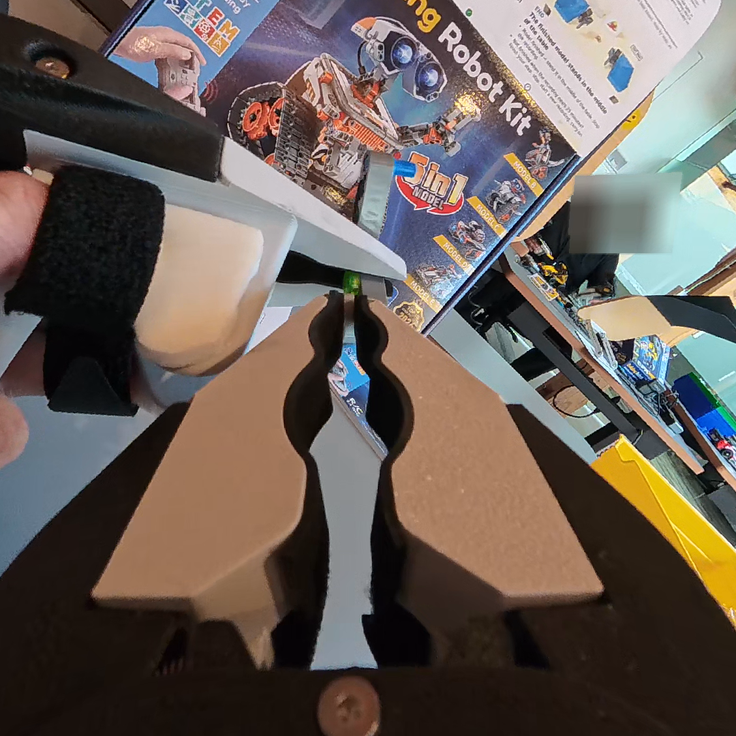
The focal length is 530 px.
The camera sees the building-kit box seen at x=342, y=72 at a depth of 0.38 meters.
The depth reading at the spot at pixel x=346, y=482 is 0.31 meters.
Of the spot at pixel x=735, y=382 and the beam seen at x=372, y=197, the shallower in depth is the beam seen at x=372, y=197.
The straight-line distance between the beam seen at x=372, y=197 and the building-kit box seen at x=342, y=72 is 0.28 meters.
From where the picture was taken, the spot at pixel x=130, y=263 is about 0.10 meters away.
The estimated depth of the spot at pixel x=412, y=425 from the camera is 0.09 meters.
